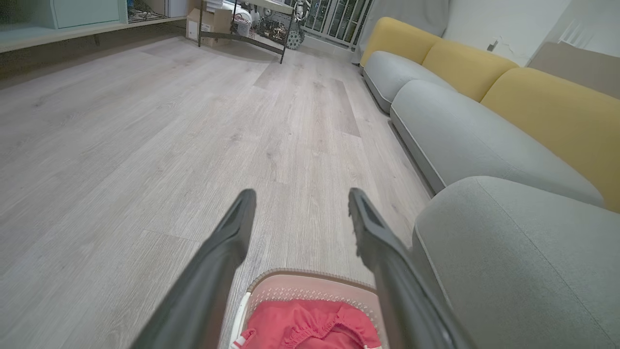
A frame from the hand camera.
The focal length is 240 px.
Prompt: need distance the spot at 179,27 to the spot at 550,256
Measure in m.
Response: 2.771

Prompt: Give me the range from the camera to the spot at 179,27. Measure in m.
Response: 2.133

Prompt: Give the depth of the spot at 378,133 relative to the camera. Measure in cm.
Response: 158.3

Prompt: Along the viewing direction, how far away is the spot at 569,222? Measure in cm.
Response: 49.2

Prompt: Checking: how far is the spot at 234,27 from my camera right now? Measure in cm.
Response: 242.7

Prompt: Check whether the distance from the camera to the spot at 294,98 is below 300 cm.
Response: Yes.

